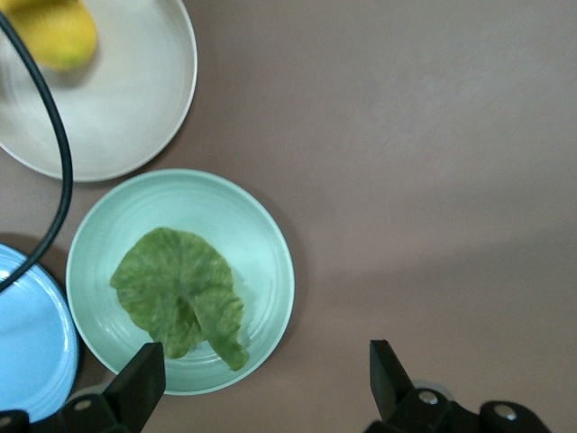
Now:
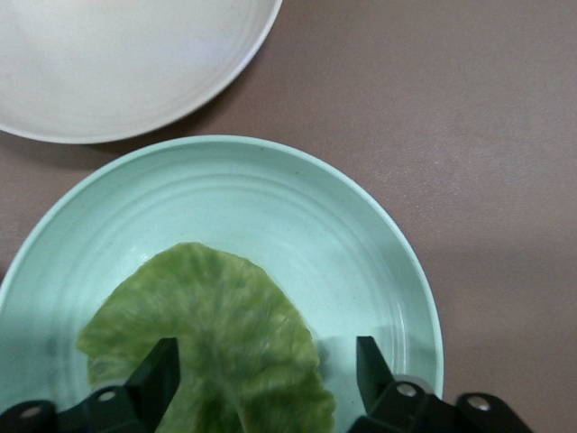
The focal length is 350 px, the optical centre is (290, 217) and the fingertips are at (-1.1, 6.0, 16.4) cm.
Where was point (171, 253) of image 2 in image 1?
[152, 233]
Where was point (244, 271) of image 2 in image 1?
[192, 240]
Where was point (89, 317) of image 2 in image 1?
[114, 269]
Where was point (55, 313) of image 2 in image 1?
[96, 269]
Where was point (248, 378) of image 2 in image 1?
[198, 293]
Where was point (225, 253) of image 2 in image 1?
[181, 231]
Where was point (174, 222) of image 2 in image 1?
[152, 215]
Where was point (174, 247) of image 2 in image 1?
[153, 230]
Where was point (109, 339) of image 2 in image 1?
[126, 280]
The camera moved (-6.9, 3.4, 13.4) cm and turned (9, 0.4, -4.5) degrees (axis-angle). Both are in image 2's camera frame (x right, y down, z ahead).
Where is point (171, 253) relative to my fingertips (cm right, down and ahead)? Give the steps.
Match in image 1: (152, 233)
Lens distortion: small
Without the rotation = (152, 233) rotated by (-9, -0.4, 4.5) degrees = (144, 278)
Parallax in x = 144 - 171 = -27 px
Pixels from centre = 144 - 290 = -146 px
Depth = (focal length × move right - pixels from centre × move ahead) / parallax = (350 × (-6.9) - (-146) × 13.4) / (-27) = (-2415 - (-1956.4)) / (-27) = -458.6 / (-27) = 17.0 cm
Right of the camera = (x - centre x) × depth / focal length = (171 - 290) × 17.0 / 350 = -5.8 cm
Down from the camera = (y - centre y) × depth / focal length = (253 - 217) × 17.0 / 350 = 1.7 cm
From the fingertips = (right, down, depth) - fingertips = (-5.8, 1.7, 17.0) - (-1.1, 6.0, 16.4) = (-4.7, -4.3, 0.6) cm
Would closing now pinch that exact spot? no
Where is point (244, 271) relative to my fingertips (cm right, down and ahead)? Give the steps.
Match in image 1: (192, 240)
Lens distortion: small
Without the rotation = (192, 240) rotated by (-9, -0.4, 4.5) degrees = (184, 288)
Parallax in x = 184 - 244 = -60 px
Pixels from centre = 184 - 290 = -106 px
Depth = (focal length × move right - pixels from centre × move ahead) / parallax = (350 × (-6.9) - (-106) × 13.4) / (-60) = (-2415 - (-1420.4)) / (-60) = -994.6 / (-60) = 16.6 cm
Right of the camera = (x - centre x) × depth / focal length = (244 - 290) × 16.6 / 350 = -2.2 cm
Down from the camera = (y - centre y) × depth / focal length = (271 - 217) × 16.6 / 350 = 2.6 cm
From the fingertips = (right, down, depth) - fingertips = (-2.2, 2.6, 16.6) - (-1.1, 6.0, 16.4) = (-1.1, -3.4, 0.2) cm
Would closing now pinch that exact spot? no
